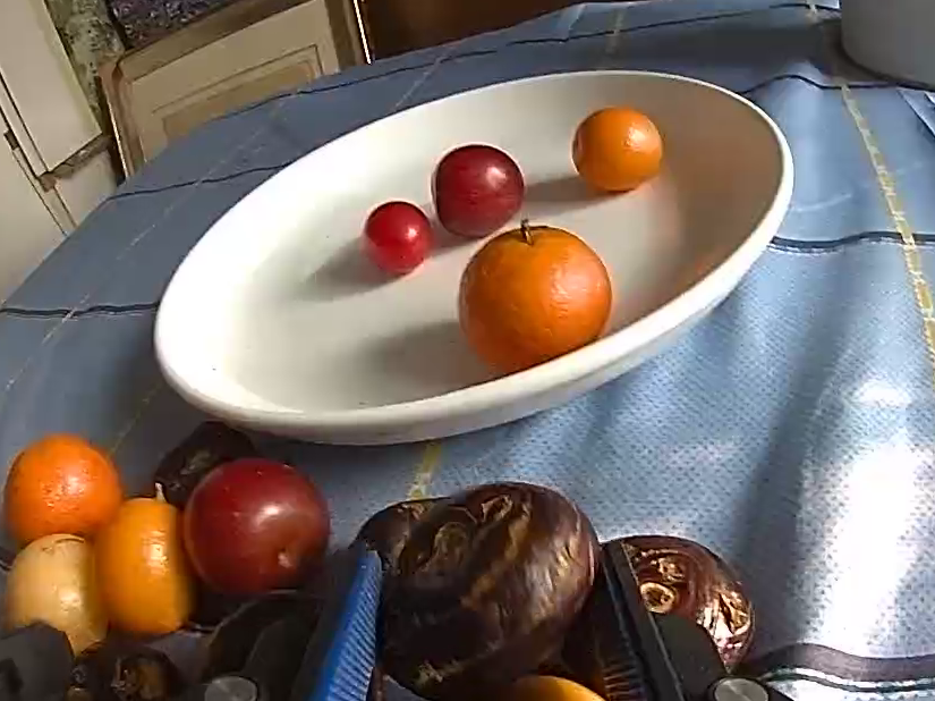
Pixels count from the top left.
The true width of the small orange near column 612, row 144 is 4cm.
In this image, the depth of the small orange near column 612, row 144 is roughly 27cm.
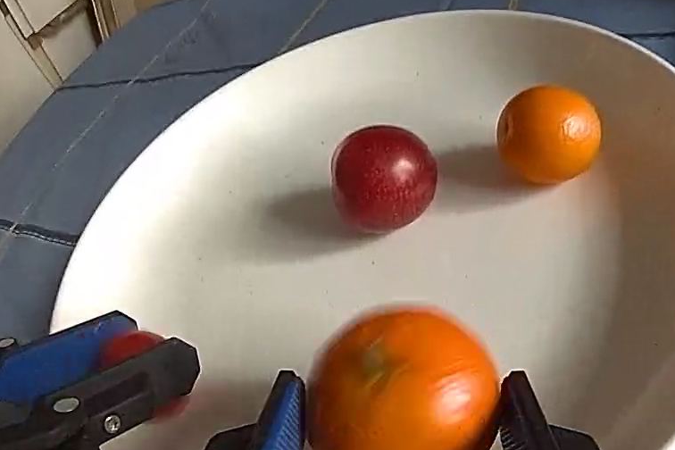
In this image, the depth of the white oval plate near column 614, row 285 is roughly 17cm.
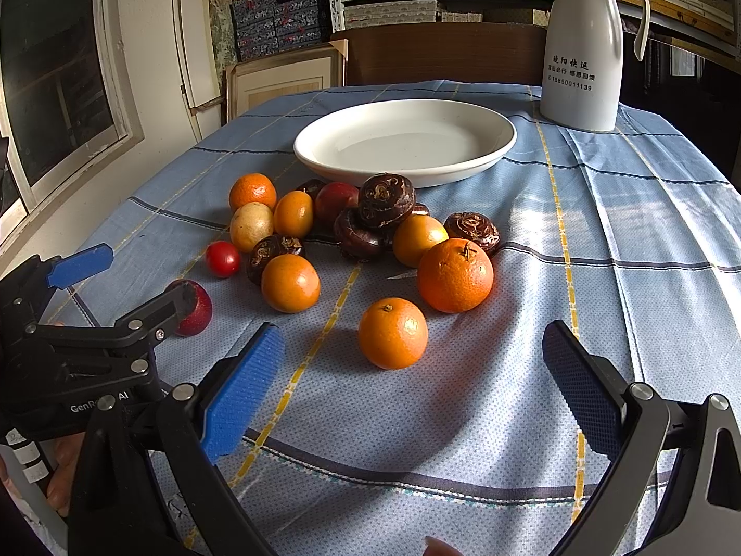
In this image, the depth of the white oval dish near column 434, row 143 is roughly 39cm.
